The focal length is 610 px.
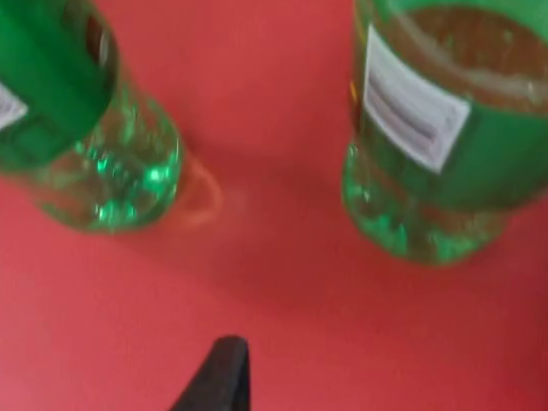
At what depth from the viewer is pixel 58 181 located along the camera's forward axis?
7.12 inches

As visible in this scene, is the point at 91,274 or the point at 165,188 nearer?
the point at 165,188

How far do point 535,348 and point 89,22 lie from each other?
0.640ft

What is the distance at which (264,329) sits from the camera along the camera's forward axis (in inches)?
9.76

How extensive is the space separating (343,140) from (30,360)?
15.9 cm

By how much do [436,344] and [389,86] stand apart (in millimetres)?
151

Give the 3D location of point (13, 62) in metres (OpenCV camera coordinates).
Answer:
(-0.054, -0.030, 0.130)

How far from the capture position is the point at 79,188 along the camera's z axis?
0.630 feet

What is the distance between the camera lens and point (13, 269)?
264 millimetres

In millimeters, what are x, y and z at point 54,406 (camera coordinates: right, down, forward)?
(-88, 80, 247)

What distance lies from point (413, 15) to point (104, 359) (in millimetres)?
197

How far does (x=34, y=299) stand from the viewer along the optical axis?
26.0cm

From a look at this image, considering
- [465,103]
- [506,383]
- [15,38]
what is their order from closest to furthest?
[465,103] → [15,38] → [506,383]

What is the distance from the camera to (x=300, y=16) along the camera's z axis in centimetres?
28.4

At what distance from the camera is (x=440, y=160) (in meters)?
0.131

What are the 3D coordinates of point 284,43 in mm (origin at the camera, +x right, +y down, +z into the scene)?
(5, -74, 281)

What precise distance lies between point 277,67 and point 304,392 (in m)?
0.141

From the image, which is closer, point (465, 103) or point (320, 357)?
point (465, 103)

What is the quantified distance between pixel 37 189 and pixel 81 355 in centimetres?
9.4

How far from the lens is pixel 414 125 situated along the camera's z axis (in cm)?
12.3

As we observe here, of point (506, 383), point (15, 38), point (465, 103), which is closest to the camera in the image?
point (465, 103)

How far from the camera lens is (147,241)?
262mm

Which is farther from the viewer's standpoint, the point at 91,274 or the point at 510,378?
the point at 91,274
